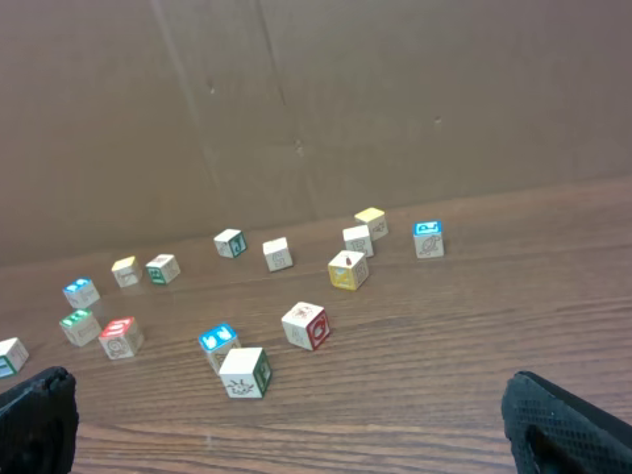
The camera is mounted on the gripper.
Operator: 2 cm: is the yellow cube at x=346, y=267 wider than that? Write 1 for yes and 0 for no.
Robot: 1
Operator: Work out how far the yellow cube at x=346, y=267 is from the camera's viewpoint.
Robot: The yellow cube at x=346, y=267 sits about 44.9 cm away.
